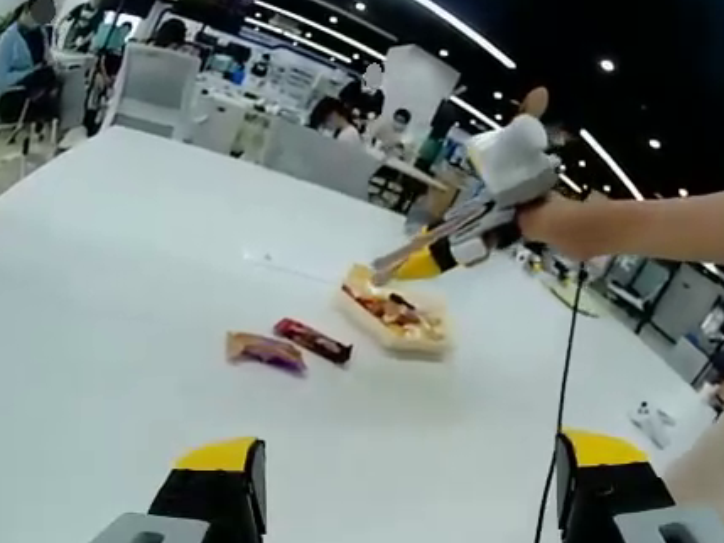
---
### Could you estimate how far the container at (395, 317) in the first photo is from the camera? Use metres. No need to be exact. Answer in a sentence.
The container at (395, 317) in the first photo lies at roughly 0.53 m from the camera.

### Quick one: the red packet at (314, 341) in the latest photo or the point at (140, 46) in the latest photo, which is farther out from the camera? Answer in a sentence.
Of the point at (140, 46) in the latest photo and the red packet at (314, 341) in the latest photo, the one with the larger depth is the point at (140, 46) in the latest photo.

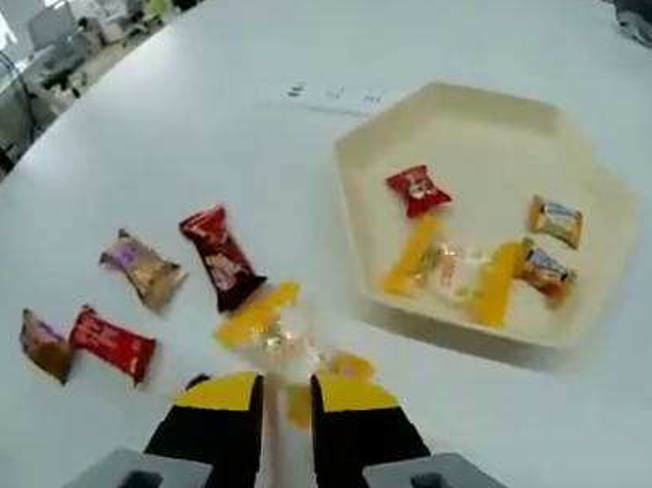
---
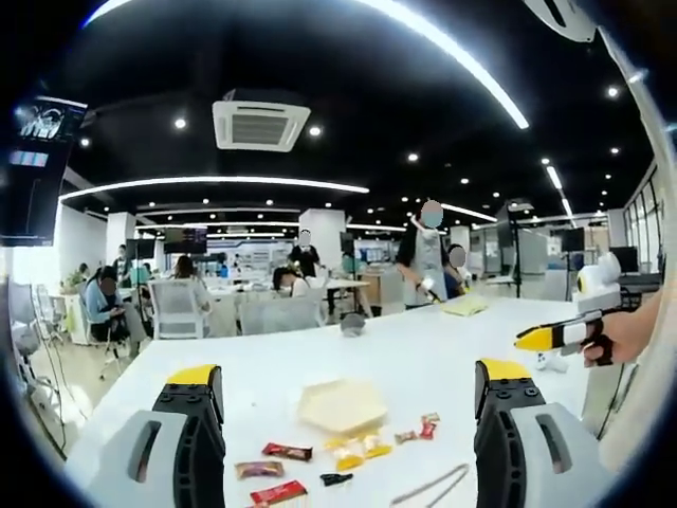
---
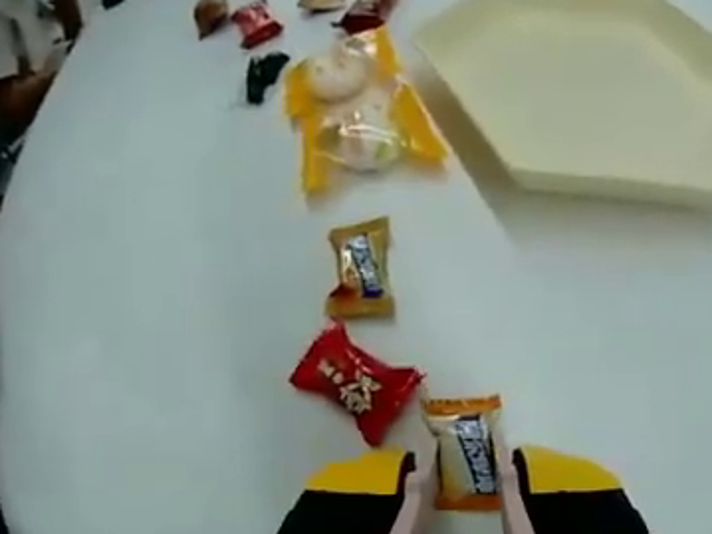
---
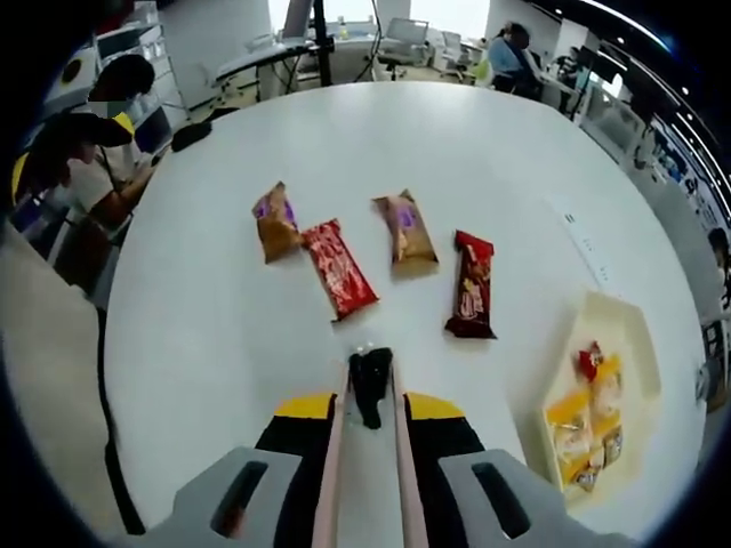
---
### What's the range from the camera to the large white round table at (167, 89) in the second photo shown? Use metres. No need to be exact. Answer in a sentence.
The distance from the camera to the large white round table at (167, 89) in the second photo shown is 0.40 m.

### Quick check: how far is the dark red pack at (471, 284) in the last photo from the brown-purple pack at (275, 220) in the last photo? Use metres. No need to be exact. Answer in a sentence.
The estimated distance from the brown-purple pack at (275, 220) in the last photo to the dark red pack at (471, 284) in the last photo is 0.16 m.

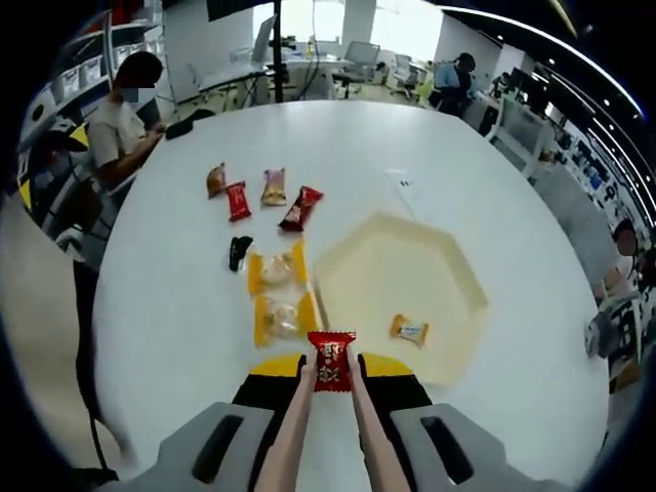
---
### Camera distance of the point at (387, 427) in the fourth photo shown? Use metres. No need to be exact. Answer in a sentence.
The camera sees the point at (387, 427) in the fourth photo shown at a depth of 0.14 m.

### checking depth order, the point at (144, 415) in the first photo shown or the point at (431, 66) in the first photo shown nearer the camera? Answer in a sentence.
Between the point at (144, 415) in the first photo shown and the point at (431, 66) in the first photo shown, the one that comes first in depth is the point at (144, 415) in the first photo shown.

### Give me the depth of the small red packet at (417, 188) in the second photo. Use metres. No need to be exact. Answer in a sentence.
The small red packet at (417, 188) in the second photo has a depth from the camera of 0.21 m.

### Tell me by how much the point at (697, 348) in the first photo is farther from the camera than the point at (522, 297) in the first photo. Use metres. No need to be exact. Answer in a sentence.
The additional distance from the camera to the point at (697, 348) in the first photo, beyond the point at (522, 297) in the first photo, is 2.12 m.

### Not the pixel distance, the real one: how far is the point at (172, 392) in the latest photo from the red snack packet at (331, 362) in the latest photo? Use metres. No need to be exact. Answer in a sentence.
The vector from the point at (172, 392) in the latest photo to the red snack packet at (331, 362) in the latest photo has a length of 0.20 m.

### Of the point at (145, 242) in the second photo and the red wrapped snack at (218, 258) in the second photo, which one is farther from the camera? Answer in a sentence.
From the camera's viewpoint, the farther of the red wrapped snack at (218, 258) in the second photo and the point at (145, 242) in the second photo is the point at (145, 242) in the second photo.

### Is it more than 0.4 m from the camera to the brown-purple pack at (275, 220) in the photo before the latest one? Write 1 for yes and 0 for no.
0

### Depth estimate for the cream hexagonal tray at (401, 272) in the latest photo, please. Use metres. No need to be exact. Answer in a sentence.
The camera sees the cream hexagonal tray at (401, 272) in the latest photo at a depth of 0.26 m.

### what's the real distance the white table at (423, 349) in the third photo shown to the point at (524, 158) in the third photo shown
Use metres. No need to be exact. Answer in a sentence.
From the white table at (423, 349) in the third photo shown to the point at (524, 158) in the third photo shown it is 4.02 m.

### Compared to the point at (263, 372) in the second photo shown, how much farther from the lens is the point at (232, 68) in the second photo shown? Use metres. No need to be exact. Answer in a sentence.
Behind the point at (263, 372) in the second photo shown, at a greater camera distance, sits the point at (232, 68) in the second photo shown, by 0.21 m.

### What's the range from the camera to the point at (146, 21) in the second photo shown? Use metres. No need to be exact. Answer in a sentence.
The distance from the camera to the point at (146, 21) in the second photo shown comes out to 3.08 m.

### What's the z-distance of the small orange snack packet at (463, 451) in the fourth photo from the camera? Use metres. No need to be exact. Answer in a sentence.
The small orange snack packet at (463, 451) in the fourth photo lies at roughly 0.12 m from the camera.

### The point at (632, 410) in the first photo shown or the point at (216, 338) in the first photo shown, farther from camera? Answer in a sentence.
Between the point at (632, 410) in the first photo shown and the point at (216, 338) in the first photo shown, the more distant from the lens is the point at (632, 410) in the first photo shown.

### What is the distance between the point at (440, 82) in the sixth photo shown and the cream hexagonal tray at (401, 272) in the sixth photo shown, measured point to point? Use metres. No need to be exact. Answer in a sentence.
In the real scene, the point at (440, 82) in the sixth photo shown and the cream hexagonal tray at (401, 272) in the sixth photo shown are separated by 2.35 m, point to point.

